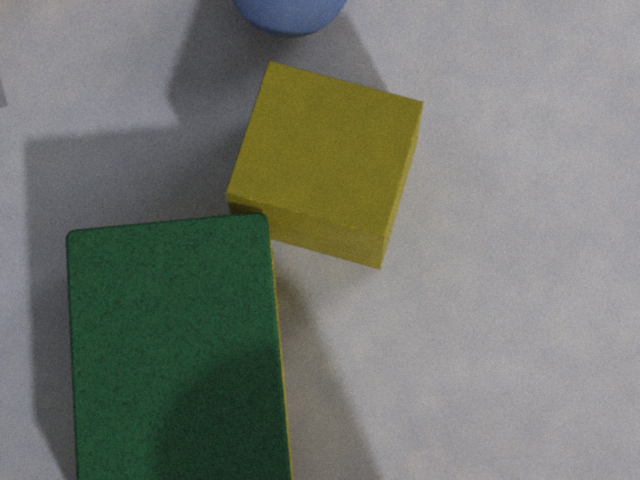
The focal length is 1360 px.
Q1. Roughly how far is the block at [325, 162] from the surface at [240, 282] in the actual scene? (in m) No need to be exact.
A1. 0.05 m

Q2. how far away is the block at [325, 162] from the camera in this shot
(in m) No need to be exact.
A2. 0.42 m

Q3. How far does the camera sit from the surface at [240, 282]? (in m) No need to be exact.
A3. 0.41 m

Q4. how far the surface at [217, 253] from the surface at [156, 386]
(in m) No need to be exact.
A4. 0.04 m

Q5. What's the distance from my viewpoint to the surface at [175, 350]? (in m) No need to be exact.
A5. 0.41 m

